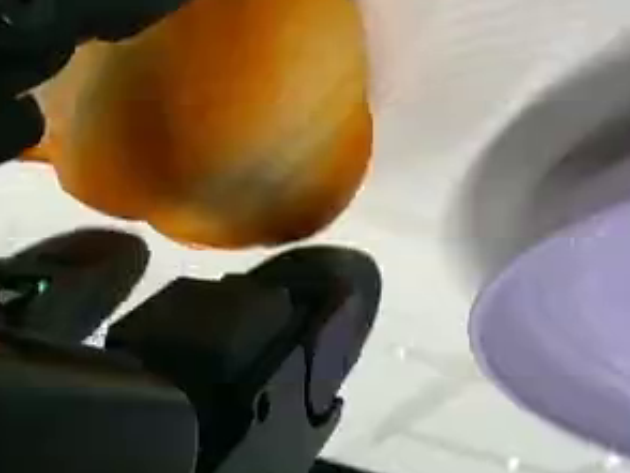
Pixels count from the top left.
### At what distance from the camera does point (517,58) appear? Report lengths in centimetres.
The camera sees point (517,58) at a depth of 16.5 cm.

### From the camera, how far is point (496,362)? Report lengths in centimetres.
The camera is separated from point (496,362) by 22.5 cm.

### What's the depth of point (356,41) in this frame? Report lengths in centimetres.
The z-distance from the camera to point (356,41) is 15.1 cm.

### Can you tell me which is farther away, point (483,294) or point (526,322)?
Of point (483,294) and point (526,322), the one with the larger depth is point (526,322).

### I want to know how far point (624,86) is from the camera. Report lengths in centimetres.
The depth of point (624,86) is 16.6 cm.

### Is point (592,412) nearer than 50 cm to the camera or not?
Yes

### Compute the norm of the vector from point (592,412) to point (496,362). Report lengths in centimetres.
Measured in 3D, the distance from point (592,412) to point (496,362) is 4.5 cm.

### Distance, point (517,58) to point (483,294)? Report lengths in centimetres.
The 3D distance between point (517,58) and point (483,294) comes to 5.4 cm.

